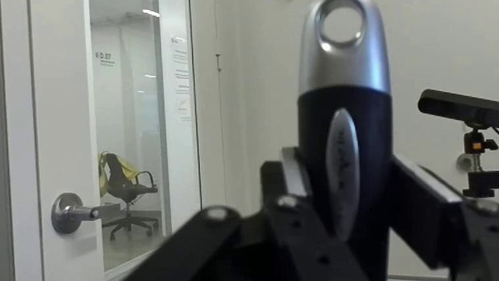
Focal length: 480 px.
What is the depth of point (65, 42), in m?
1.088
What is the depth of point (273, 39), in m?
2.004
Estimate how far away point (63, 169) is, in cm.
104.1
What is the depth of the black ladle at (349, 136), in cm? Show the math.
Real size ~ 2.9 cm
Endpoints: (298, 136), (391, 136)
Size in the image = 391 - 298 = 93 px
Depth = focal length * real size / size in the image = 480 * 2.9 / 93 = 15.0 cm
